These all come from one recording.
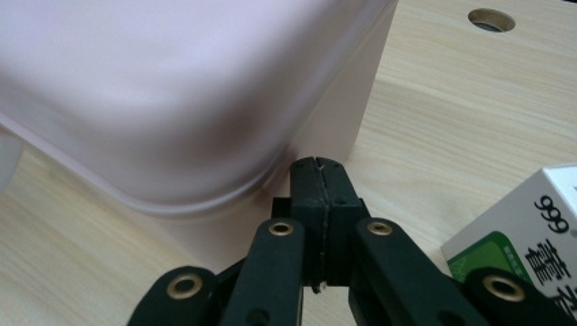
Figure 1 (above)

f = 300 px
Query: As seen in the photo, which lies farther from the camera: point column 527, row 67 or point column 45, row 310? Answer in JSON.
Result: {"value": "point column 527, row 67"}
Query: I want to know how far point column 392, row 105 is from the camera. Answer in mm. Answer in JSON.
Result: {"value_mm": 260}
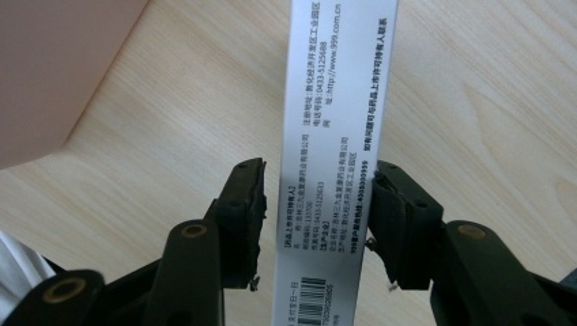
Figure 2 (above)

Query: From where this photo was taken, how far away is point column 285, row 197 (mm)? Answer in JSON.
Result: {"value_mm": 90}
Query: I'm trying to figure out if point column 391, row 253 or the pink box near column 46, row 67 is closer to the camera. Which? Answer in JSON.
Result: {"value": "point column 391, row 253"}
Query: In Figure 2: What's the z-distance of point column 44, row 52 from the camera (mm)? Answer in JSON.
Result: {"value_mm": 120}
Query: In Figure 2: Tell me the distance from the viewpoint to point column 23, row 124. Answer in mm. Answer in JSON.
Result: {"value_mm": 138}
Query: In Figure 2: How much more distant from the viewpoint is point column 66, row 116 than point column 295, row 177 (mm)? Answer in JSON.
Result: {"value_mm": 75}
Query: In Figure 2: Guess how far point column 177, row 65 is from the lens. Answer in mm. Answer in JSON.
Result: {"value_mm": 171}
